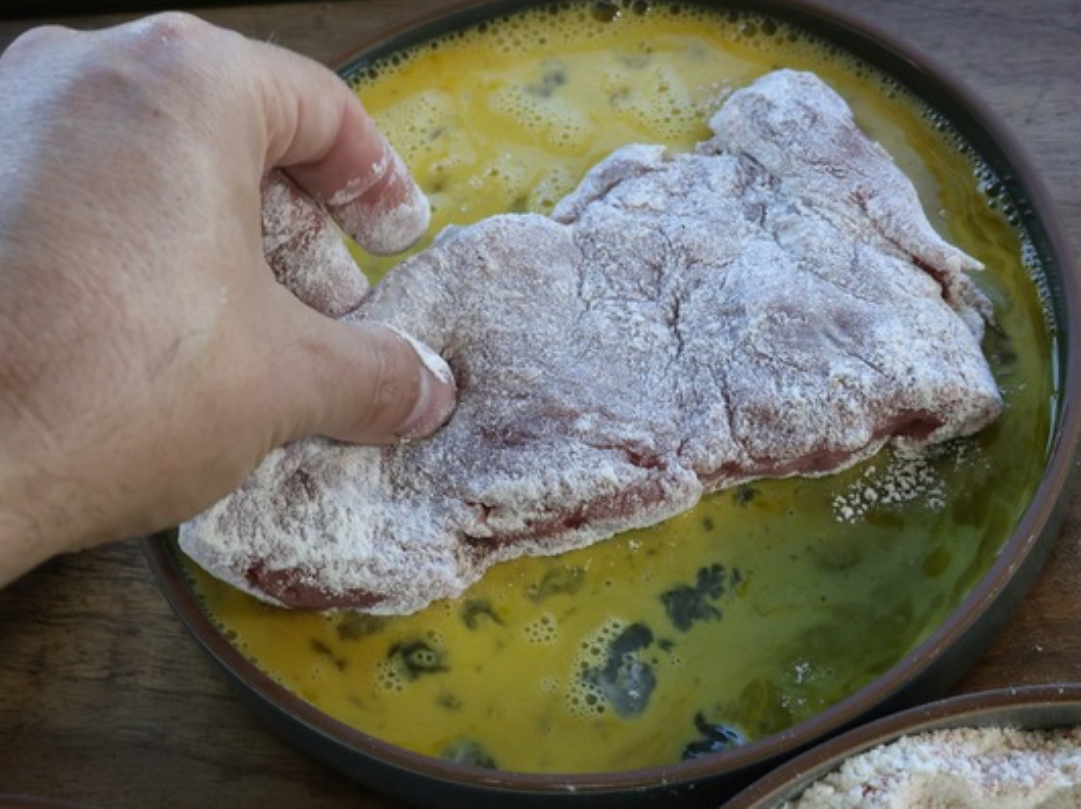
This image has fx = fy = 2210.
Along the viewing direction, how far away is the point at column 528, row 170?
Somewhere near 23.5in.

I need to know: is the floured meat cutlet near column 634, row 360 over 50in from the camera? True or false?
false

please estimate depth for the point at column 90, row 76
Somewhere near 17.2in.

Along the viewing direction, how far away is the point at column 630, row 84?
I'd say 24.0in.

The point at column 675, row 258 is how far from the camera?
I'd estimate 22.1in.

